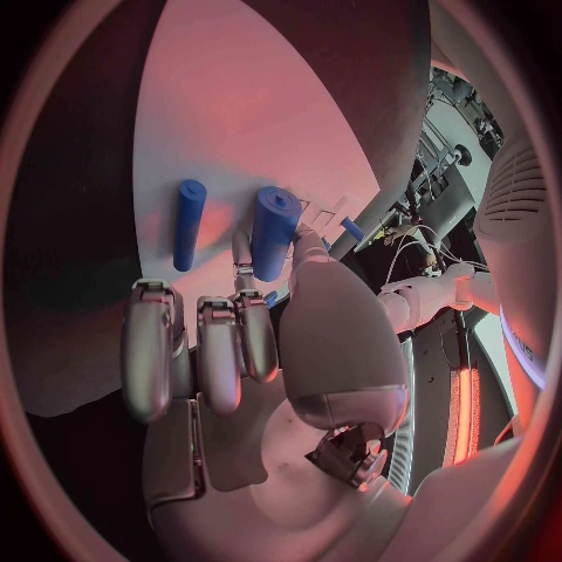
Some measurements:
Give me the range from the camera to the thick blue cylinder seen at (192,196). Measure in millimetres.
64
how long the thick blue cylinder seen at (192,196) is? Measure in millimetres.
46
